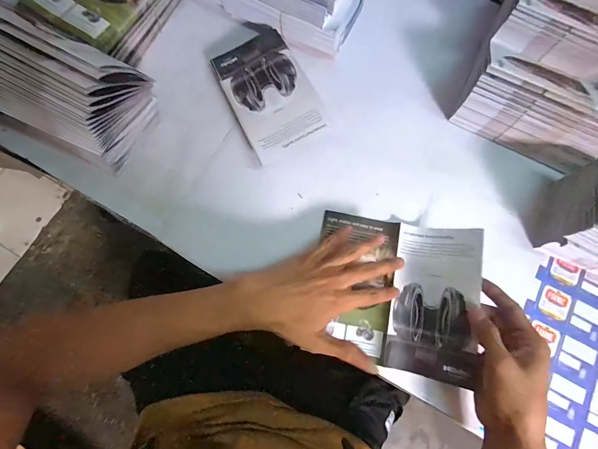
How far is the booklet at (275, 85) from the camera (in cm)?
41.7
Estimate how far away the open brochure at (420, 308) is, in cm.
36.5
